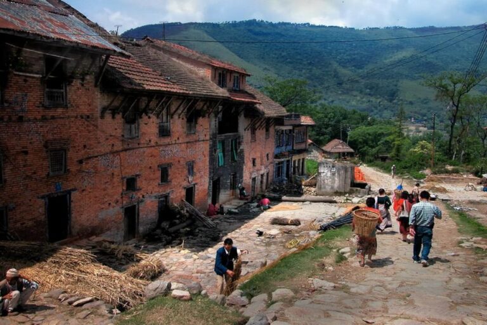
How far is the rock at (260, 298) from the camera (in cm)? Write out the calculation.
Edge pixels: (250, 300), (269, 299)
Physical size ≈ 39.8 cm
Size in the image = sqrt((269 - 250)^2 + (300 - 299)^2) = 19 px
Focal length ≈ 430 px
Distance from the camera = focal length * physical size / size in the image = 430 * 39.8 / 19 = 900.7 cm
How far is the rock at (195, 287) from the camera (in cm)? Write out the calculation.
Edge pixels: (186, 288), (202, 288)
Physical size ≈ 37.1 cm
Size in the image = 202 - 186 = 16 px
Distance from the camera = focal length * physical size / size in the image = 430 * 37.1 / 16 = 997.1 cm
